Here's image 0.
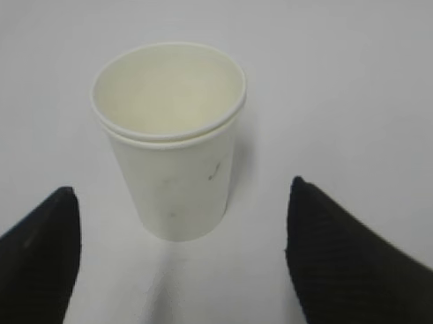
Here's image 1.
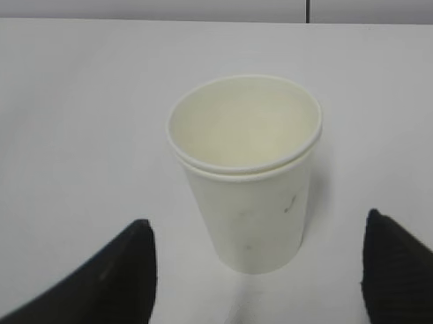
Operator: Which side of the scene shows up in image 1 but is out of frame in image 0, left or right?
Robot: left
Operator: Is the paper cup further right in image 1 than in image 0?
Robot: yes
